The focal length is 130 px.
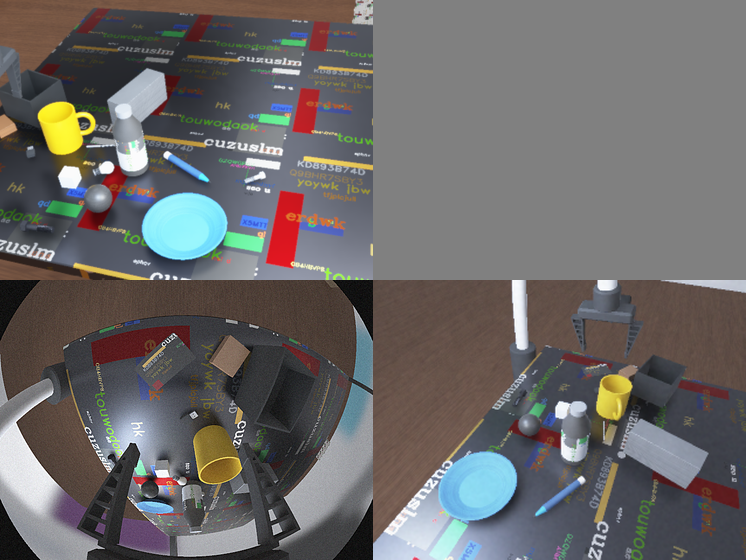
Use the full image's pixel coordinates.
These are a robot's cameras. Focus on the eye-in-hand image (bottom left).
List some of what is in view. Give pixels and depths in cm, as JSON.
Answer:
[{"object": "block", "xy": [230, 356], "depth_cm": 16.0}, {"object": "cube", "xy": [162, 469], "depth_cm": 26.5}, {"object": "plug", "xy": [188, 417], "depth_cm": 22.2}, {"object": "mug", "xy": [213, 450], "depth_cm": 18.9}, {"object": "bin", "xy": [282, 392], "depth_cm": 19.9}, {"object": "bulb", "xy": [180, 479], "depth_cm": 30.8}]

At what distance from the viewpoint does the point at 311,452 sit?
0.363 m

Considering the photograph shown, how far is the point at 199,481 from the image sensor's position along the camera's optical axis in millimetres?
349

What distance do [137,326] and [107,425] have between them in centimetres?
19.9

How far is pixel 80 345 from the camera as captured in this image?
141mm

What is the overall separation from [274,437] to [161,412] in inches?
11.50

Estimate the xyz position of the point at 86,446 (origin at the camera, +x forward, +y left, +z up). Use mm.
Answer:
(1421, 1472, -394)

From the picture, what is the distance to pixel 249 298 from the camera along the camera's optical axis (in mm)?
667

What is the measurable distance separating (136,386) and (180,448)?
15.7 centimetres

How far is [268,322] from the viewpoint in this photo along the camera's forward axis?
30.87 inches

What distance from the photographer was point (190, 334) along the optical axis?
0.159 meters

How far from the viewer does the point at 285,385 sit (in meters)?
0.193

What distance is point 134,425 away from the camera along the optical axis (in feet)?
0.769

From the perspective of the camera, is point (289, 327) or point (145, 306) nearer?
point (145, 306)

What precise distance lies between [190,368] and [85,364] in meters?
0.195

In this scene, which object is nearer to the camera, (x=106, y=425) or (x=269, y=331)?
(x=269, y=331)

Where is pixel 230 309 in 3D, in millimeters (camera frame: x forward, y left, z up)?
(748, -386, 964)
